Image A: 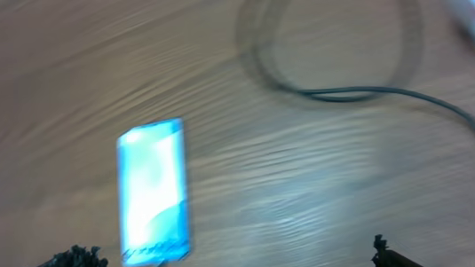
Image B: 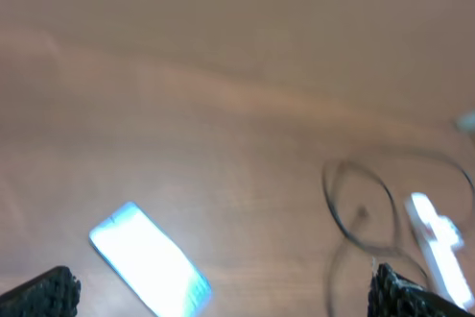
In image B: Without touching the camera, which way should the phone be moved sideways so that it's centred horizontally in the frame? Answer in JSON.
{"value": "right"}
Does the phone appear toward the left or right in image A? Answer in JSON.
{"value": "left"}
